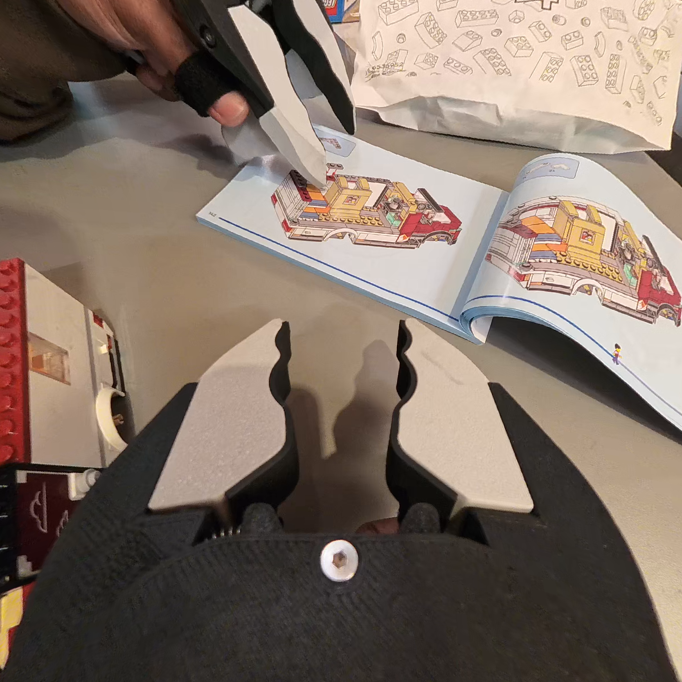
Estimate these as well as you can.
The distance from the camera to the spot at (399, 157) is 244 millimetres.
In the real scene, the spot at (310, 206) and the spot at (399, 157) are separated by 87 millimetres, point to point.
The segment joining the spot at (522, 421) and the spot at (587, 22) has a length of 323 millimetres.
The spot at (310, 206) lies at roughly 219 millimetres from the camera.
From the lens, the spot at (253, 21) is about 160 millimetres away.
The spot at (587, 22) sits 228 millimetres from the camera.
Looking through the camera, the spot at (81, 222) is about 210 millimetres away.
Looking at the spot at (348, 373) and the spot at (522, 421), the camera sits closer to the spot at (522, 421).
